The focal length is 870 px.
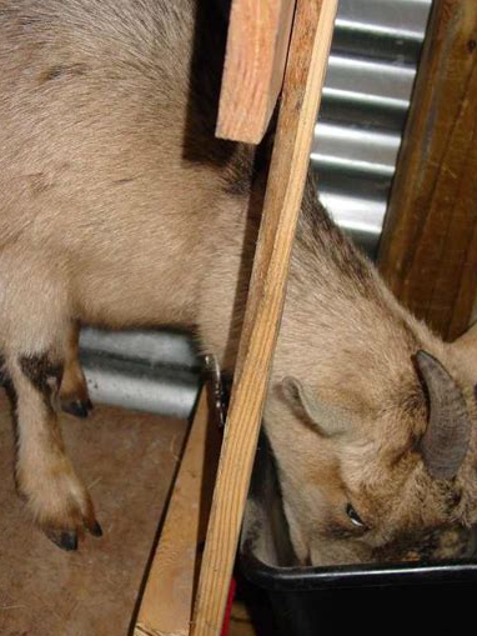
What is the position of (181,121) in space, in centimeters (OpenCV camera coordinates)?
(-17, -59, 266)

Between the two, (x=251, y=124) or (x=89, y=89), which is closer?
(x=251, y=124)

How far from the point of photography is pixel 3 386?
3.79 meters

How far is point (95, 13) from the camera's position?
8.70ft

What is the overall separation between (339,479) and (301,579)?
1.43 feet

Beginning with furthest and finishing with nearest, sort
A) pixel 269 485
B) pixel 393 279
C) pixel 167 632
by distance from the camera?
pixel 393 279 → pixel 269 485 → pixel 167 632

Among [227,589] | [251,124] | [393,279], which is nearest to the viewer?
[251,124]

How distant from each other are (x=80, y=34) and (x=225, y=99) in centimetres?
154

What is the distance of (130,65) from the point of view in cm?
264

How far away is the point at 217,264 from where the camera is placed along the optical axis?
2718mm

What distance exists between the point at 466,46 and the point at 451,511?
1460 mm

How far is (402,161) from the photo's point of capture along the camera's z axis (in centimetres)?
333

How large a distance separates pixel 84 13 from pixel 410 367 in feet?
4.69

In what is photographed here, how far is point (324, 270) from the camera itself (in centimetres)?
265

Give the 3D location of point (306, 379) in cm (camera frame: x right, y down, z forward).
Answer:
(20, 18, 256)

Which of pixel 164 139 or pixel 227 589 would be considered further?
pixel 164 139

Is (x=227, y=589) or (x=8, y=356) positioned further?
(x=8, y=356)

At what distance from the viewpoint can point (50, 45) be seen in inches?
102

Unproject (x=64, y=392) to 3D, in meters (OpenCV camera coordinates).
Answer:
(-0.74, 0.32, 3.68)

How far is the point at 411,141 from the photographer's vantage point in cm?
315

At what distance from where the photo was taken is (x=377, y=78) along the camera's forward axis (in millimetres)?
3532

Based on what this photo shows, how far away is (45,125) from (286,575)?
145 centimetres

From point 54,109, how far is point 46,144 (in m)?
0.10
